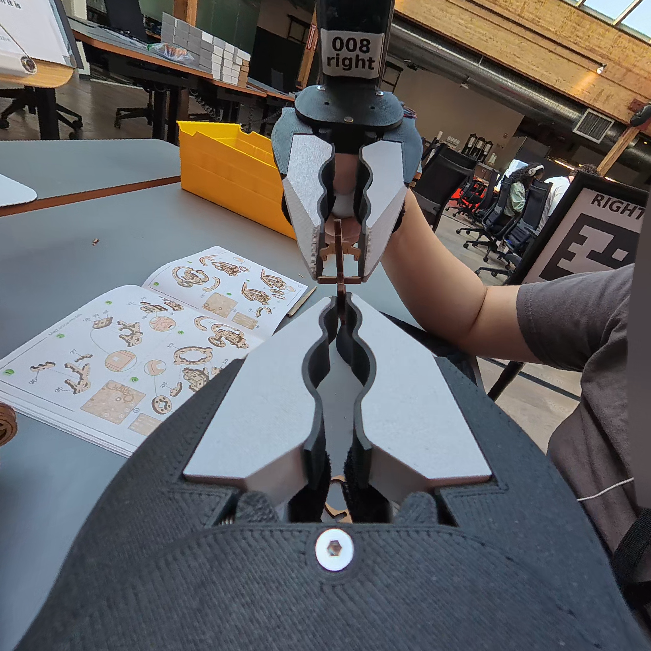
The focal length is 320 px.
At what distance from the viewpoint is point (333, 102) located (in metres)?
0.213

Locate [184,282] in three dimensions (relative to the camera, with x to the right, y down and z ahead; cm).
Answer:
(-14.8, -4.7, 35.3)

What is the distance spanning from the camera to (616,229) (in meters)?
0.605

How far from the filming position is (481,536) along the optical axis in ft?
0.175

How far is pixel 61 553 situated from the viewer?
16.8 cm

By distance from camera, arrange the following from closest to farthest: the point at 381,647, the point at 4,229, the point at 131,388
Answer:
the point at 381,647 < the point at 131,388 < the point at 4,229

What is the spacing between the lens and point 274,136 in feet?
0.654

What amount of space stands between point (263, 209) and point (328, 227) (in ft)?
1.128

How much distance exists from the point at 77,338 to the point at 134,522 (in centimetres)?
25.1

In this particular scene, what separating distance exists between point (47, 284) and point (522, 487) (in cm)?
38.2

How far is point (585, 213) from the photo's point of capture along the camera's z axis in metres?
0.629

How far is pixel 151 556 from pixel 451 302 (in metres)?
0.402

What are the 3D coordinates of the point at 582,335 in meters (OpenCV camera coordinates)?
(0.285, 0.009, 0.335)

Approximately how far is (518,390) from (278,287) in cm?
198.0

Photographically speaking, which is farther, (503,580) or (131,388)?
(131,388)

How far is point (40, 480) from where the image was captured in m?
0.188

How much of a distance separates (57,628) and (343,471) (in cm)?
22.1

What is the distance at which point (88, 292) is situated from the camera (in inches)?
12.26

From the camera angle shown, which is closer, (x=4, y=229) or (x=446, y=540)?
(x=446, y=540)

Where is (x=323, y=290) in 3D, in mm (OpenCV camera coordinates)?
(1, -53, 470)

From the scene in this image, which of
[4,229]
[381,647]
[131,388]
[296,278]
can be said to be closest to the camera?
[381,647]

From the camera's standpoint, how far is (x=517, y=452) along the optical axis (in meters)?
0.066
